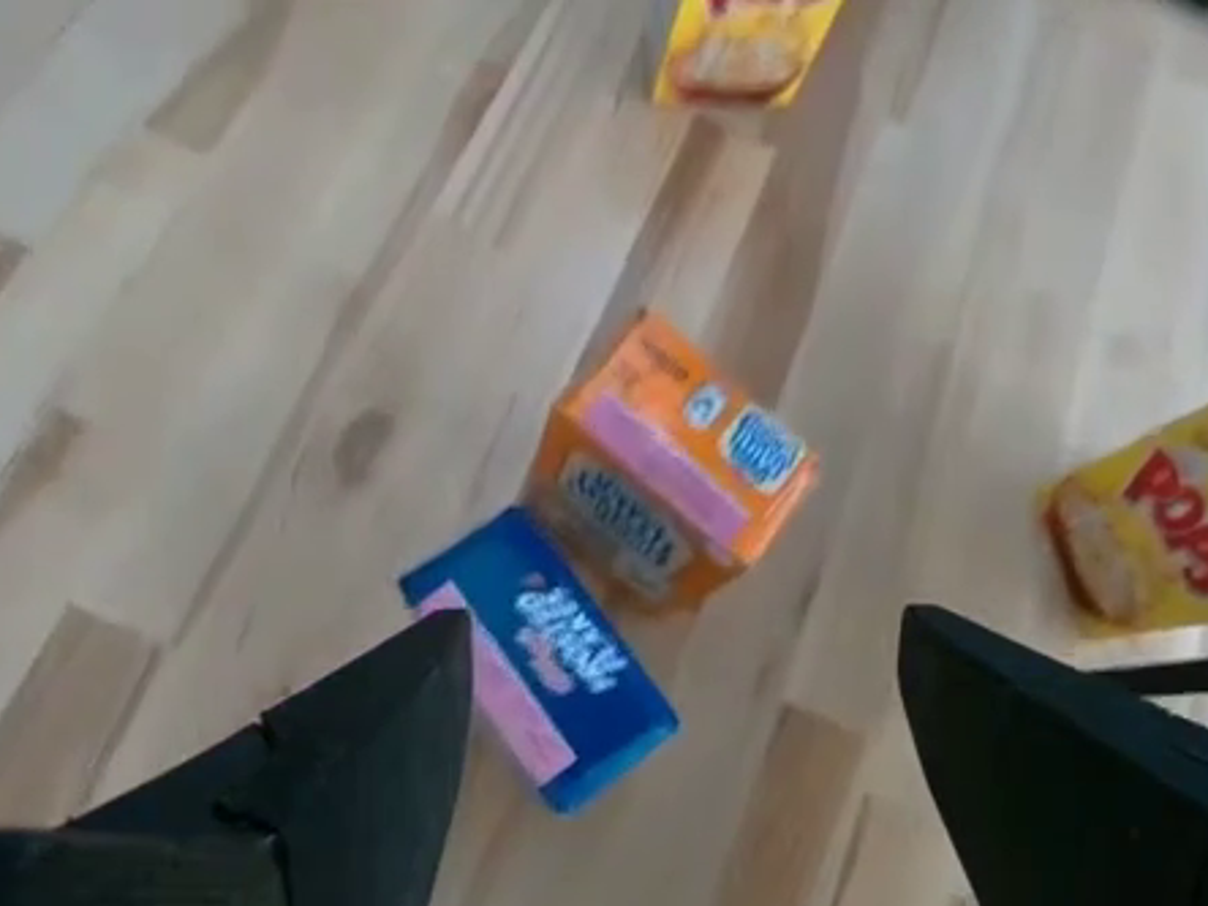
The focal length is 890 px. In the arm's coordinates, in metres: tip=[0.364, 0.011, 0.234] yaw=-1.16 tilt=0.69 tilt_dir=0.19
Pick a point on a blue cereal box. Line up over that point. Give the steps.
Blue cereal box: at (569, 697)
Going straight down, the gripper lands at: (571, 711)
Error right in the image ≈ -0.001 m
Error up in the image ≈ 0.003 m
Image right, in the arm's axes = (cos(yaw), sin(yaw)) = (cos(-1.16), sin(-1.16)) = (0.399, -0.917)
Image up, in the arm's axes = (-sin(yaw), cos(yaw)) = (0.917, 0.399)
Move = error right * image right + error up * image up = -0.001 * (0.399, -0.917) + 0.003 * (0.917, 0.399) = (0.002, 0.002) m
Goal = tip + move = (0.364, 0.011) + (0.002, 0.002) = (0.366, 0.013) m
Distance to move = sqrt(0.002^2 + 0.002^2) = 0.003 m
Lined up before moving (within 0.02 m)? 0.003 < 0.02, so yes
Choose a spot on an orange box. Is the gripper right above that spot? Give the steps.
Orange box: at (670, 474)
Going straight down, the gripper lands at: (571, 711)
Error right in the image ≈ 0.027 m
Error up in the image ≈ 0.065 m
Image right, in the arm's axes = (cos(yaw), sin(yaw)) = (cos(-1.16), sin(-1.16)) = (0.399, -0.917)
Image up, in the arm's axes = (-sin(yaw), cos(yaw)) = (0.917, 0.399)
Move = error right * image right + error up * image up = 0.027 * (0.399, -0.917) + 0.065 * (0.917, 0.399) = (0.070, 0.001) m
Goal = tip + move = (0.364, 0.011) + (0.070, 0.001) = (0.434, 0.012) m
Distance to move = sqrt(0.070^2 + 0.001^2) = 0.070 m
Lined up (within 0.02 m)? 0.070 >= 0.02, so no
